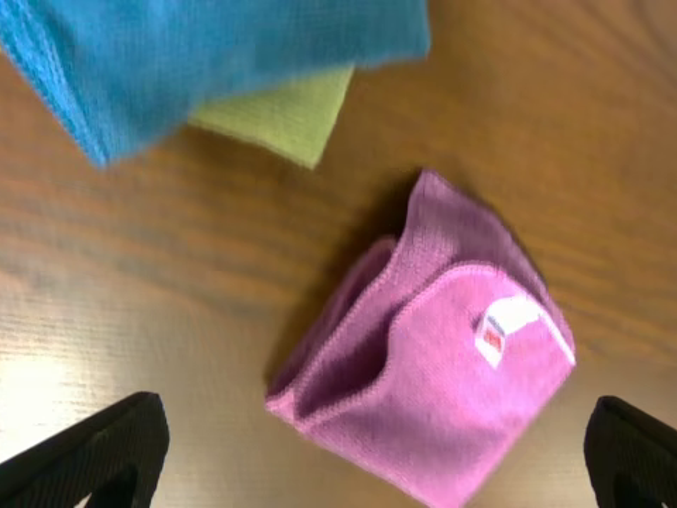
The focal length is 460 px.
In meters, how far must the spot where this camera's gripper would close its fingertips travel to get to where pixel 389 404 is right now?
0.142

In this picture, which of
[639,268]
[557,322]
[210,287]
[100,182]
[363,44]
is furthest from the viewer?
[639,268]

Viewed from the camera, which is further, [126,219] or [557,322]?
[557,322]

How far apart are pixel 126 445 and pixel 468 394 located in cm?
20.2

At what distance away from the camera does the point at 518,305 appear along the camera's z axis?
230mm

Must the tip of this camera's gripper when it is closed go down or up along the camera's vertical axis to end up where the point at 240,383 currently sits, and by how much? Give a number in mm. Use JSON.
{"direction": "down", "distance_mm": 32}

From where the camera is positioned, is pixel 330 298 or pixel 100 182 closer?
pixel 100 182

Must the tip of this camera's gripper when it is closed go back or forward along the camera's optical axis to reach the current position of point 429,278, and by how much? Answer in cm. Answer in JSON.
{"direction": "forward", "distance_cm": 11.9}

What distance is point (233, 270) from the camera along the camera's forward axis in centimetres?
22.8

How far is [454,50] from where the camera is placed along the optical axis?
0.813 ft

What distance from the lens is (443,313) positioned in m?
0.222

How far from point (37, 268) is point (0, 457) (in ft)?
0.278

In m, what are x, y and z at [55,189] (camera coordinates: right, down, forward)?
(-0.118, -0.027, 0.199)

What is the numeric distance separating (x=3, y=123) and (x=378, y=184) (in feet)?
0.539

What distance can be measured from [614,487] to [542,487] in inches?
11.45

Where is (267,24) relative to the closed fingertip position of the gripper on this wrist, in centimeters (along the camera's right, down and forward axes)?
(-2.9, -10.9, 5.6)

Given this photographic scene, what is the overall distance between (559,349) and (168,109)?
0.228m

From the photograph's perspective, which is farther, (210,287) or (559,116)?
(559,116)

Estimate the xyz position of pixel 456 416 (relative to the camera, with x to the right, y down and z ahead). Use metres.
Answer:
(0.066, 0.091, 0.251)

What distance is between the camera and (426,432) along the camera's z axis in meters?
0.243

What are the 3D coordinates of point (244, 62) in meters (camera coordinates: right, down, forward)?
(-0.031, -0.064, 0.155)

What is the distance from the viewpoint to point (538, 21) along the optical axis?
0.860 feet

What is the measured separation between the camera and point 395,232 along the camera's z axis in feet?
0.828

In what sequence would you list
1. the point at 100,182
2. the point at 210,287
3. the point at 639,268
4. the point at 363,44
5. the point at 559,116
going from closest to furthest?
the point at 363,44, the point at 100,182, the point at 210,287, the point at 559,116, the point at 639,268

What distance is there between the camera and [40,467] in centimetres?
6.6

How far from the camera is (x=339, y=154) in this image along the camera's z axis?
0.236 m

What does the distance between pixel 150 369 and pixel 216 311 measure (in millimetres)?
40
